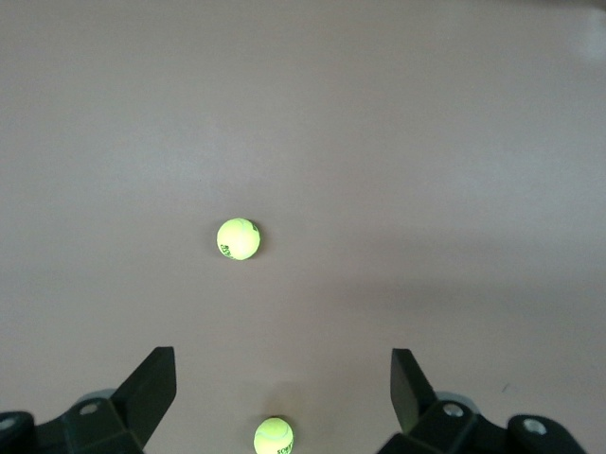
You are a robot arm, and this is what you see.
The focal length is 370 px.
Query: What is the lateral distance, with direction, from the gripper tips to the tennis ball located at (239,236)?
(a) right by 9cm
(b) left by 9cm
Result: (b)
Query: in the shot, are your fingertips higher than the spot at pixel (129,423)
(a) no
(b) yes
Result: (b)
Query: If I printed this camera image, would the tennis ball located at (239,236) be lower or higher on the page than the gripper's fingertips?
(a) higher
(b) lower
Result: (a)
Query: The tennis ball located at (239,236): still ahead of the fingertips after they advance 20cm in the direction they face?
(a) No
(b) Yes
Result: (b)
